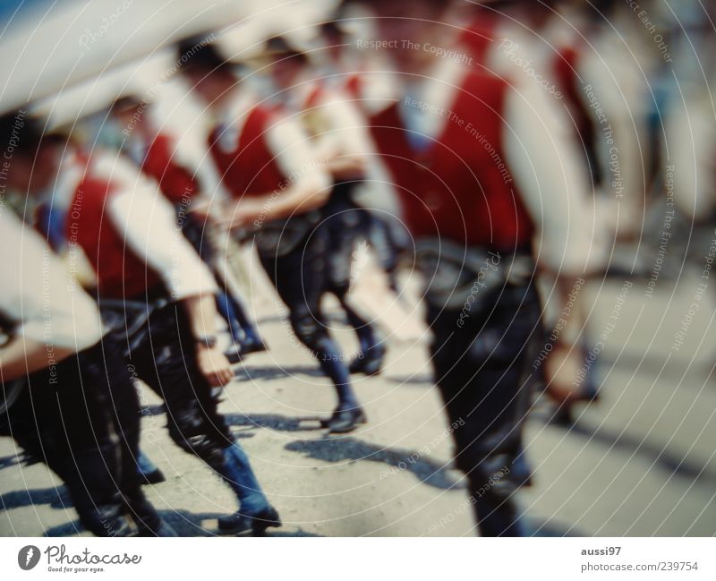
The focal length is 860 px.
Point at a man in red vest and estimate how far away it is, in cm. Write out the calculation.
Position in the image: (277, 209)
Edges: (210, 45), (355, 426)
Span in the image = √((355 − 210)² + (426 − 45)²) = 408 px
Real span ≈ 176.0 cm
Distance = focal length × real span ÷ span in the image = 860 × 176.0 ÷ 408 = 371.0 cm
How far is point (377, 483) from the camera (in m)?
3.86
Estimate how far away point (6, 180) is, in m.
3.70
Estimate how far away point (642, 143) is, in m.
3.68
